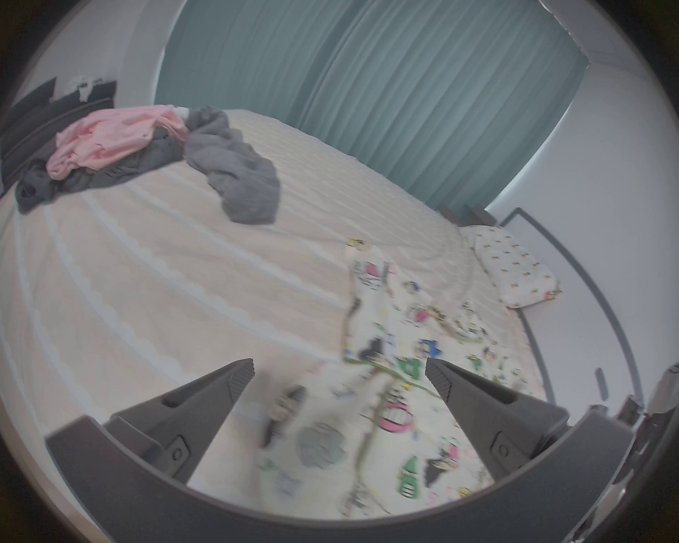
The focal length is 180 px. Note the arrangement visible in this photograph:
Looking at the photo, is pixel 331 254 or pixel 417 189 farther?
pixel 417 189

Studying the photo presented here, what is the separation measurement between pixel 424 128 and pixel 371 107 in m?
0.40

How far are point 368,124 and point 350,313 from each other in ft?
4.51

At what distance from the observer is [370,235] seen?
0.41 metres

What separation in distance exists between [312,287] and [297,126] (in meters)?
1.41

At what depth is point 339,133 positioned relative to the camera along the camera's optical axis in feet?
3.70

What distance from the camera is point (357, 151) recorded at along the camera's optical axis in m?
1.20

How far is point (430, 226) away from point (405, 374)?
2.364ft

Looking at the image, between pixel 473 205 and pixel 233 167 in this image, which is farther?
pixel 473 205

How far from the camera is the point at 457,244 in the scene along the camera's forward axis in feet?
2.62

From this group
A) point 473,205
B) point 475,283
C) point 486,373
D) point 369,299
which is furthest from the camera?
point 473,205

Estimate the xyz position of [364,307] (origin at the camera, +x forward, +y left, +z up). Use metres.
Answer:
(0.212, -0.031, -0.043)

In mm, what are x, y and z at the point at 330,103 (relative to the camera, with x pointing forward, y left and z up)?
(986, 50, 1157)

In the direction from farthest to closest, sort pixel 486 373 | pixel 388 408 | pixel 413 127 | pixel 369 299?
pixel 413 127, pixel 486 373, pixel 369 299, pixel 388 408

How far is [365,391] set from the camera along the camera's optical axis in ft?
0.51

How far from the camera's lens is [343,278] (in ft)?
0.91

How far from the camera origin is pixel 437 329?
0.903 ft

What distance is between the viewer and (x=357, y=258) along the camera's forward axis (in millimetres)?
295

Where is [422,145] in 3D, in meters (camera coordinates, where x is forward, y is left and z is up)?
(1.102, -0.615, 0.919)

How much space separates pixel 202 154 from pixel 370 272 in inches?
14.77

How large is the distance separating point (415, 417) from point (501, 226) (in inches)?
61.55

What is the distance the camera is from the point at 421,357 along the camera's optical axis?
0.24 meters

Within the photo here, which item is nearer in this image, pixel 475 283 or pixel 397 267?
pixel 397 267
